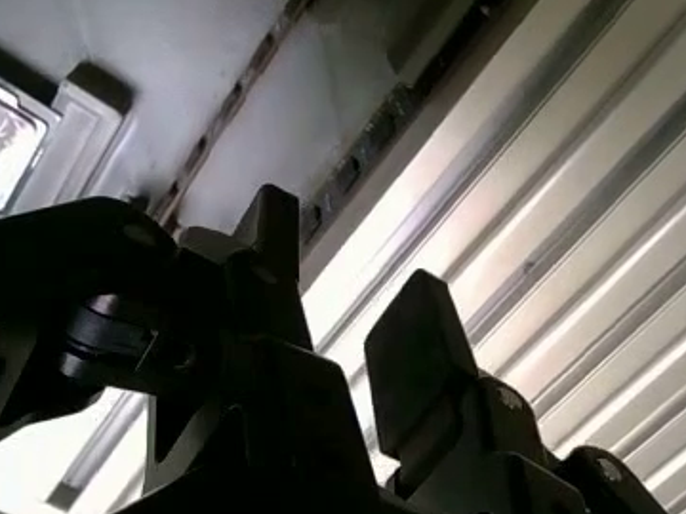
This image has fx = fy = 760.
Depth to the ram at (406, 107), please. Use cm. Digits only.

18.9

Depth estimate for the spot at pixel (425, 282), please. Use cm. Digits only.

14.4

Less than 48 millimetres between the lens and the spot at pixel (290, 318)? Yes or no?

no

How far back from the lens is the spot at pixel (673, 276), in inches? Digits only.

9.5

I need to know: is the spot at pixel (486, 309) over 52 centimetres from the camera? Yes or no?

no

